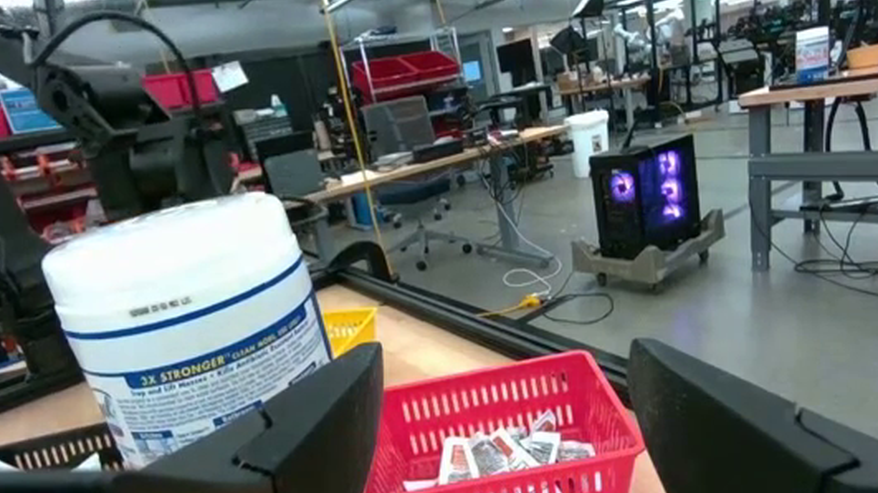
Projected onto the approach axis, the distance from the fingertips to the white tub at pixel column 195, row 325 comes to 6.1 centimetres.
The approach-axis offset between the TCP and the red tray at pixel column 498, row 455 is 17.1 centimetres.
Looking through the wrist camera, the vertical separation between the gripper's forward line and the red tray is 16.7 centimetres down.
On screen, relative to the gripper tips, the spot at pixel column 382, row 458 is lower.
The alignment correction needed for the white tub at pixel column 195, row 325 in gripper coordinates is 9.4 centimetres to the left and 2.3 centimetres down.
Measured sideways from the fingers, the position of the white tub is 9.4 centimetres to the left.
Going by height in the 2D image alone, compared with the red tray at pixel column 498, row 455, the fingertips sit higher.
